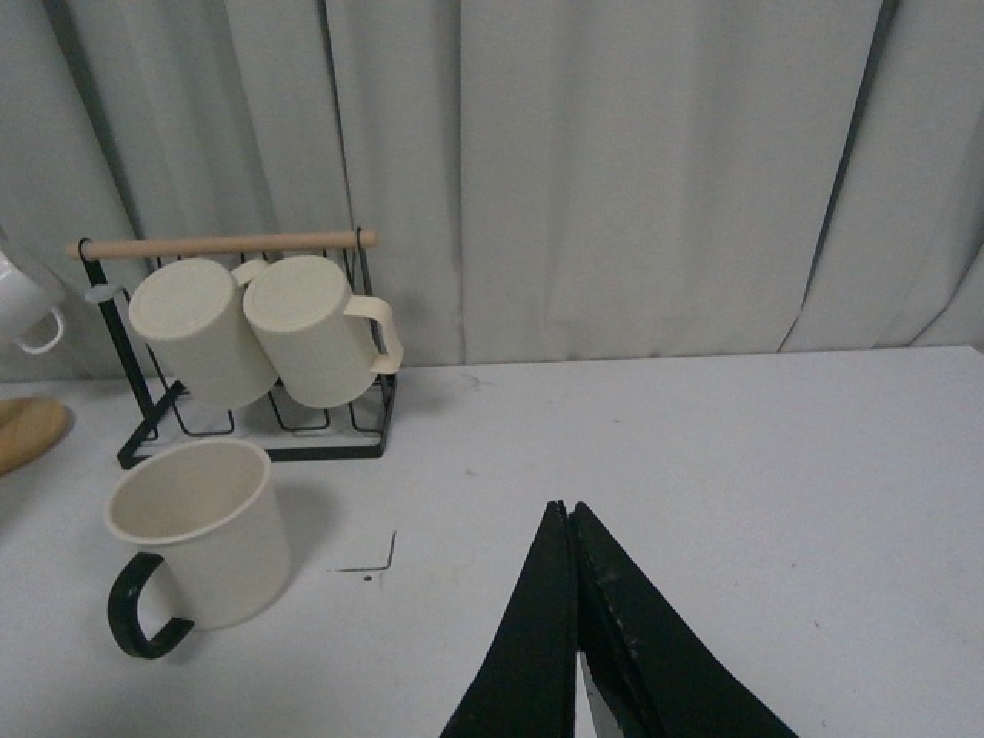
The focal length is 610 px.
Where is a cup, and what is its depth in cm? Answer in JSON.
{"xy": [196, 511], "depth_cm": 41.4}
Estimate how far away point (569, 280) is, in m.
0.585
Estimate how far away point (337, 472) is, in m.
0.511
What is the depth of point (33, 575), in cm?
42.6
